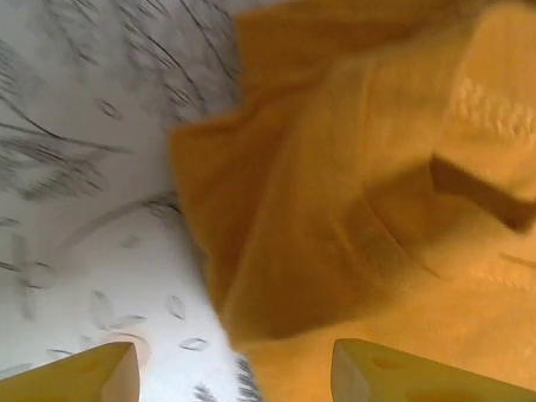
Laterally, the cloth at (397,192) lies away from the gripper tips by 4 centimetres to the right.
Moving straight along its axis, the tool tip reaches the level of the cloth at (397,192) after 3 centimetres.
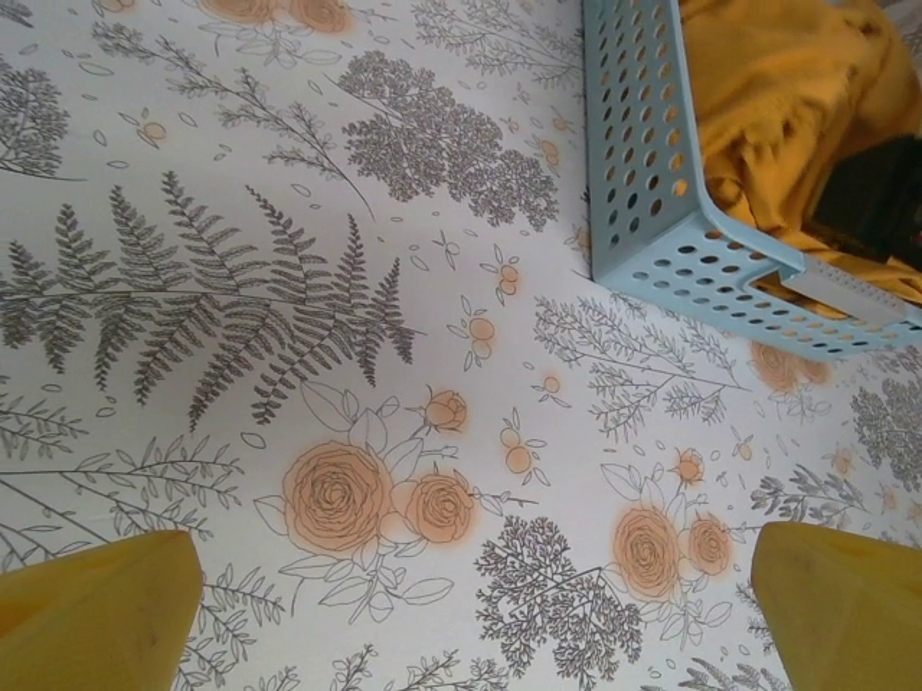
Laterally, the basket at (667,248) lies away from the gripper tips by 9 centimetres to the right.
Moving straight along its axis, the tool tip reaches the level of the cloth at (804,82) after 22 centimetres.
